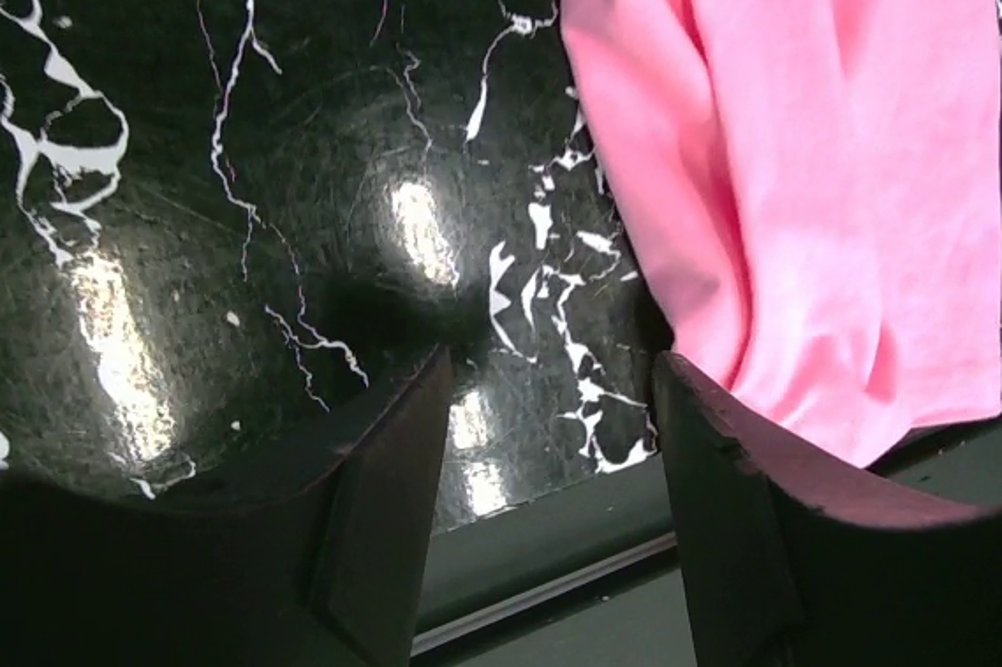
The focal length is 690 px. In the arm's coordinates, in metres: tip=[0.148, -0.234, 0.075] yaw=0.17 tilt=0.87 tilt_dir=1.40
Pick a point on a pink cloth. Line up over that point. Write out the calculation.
Pink cloth: pixel (779, 20)
Spot straight below the gripper: (473, 335)
Gap right in the image ≈ 0.088 m
Gap up in the image ≈ 0.099 m
Image right, in the arm's axes = (cos(yaw), sin(yaw)) = (cos(0.17), sin(0.17)) = (0.986, 0.169)
Image up, in the arm's axes = (-sin(yaw), cos(yaw)) = (-0.169, 0.986)
Move = gap right × image right + gap up × image up = 0.088 × (0.986, 0.169) + 0.099 × (-0.169, 0.986) = (0.070, 0.112) m
Target = tip + move = (0.148, -0.234) + (0.070, 0.112) = (0.218, -0.122) m
Distance to move = √(0.070² + 0.112²) = 0.132 m
Lined up before the move (within 0.02 m)? 0.132 ≥ 0.02, so no
